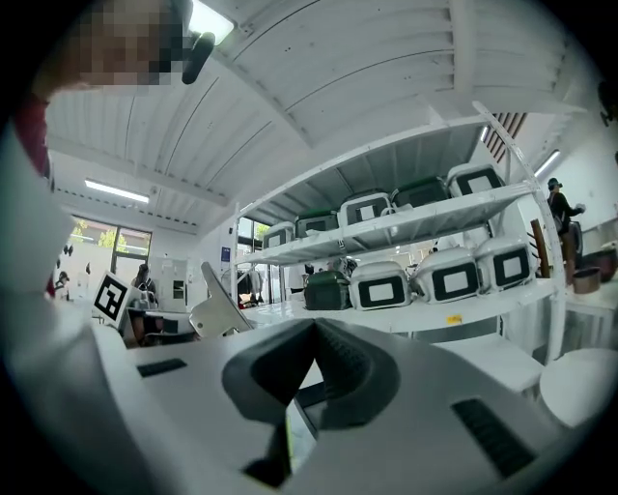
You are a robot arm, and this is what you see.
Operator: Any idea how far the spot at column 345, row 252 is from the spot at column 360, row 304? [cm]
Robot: 58.0
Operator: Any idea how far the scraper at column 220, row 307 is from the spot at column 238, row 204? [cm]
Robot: 131.9
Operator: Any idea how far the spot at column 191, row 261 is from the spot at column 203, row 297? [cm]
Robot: 95.4
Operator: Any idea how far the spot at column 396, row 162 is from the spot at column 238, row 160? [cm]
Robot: 200.4
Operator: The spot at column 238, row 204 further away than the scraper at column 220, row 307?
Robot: Yes.
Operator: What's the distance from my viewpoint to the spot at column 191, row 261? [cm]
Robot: 305.4
